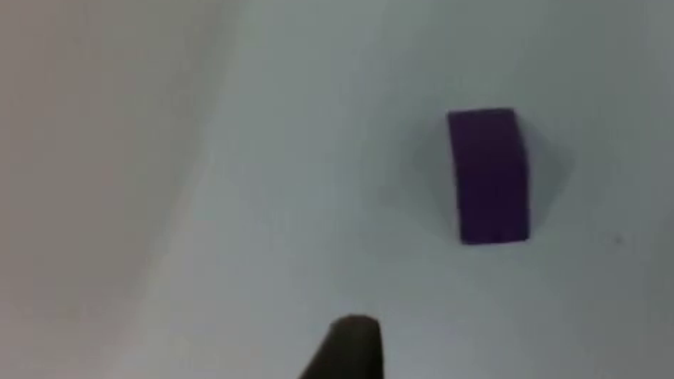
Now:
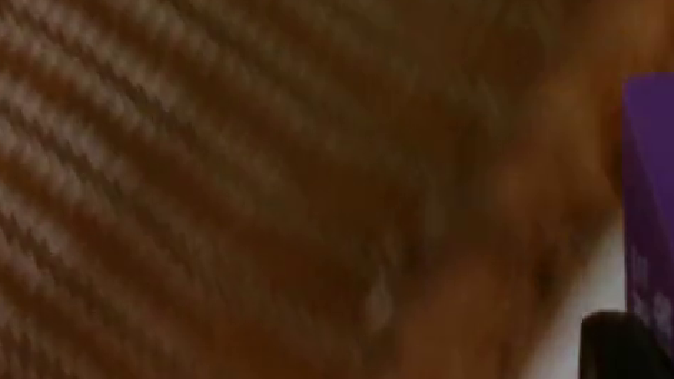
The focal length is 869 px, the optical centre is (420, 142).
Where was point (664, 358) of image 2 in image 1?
on the gripper
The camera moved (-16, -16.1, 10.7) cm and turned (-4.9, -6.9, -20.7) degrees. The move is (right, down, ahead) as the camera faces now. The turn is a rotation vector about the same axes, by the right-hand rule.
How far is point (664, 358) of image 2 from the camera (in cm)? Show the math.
Match in image 1: it moves with the camera, so can't triangulate
Estimated depth: about 9.9 cm
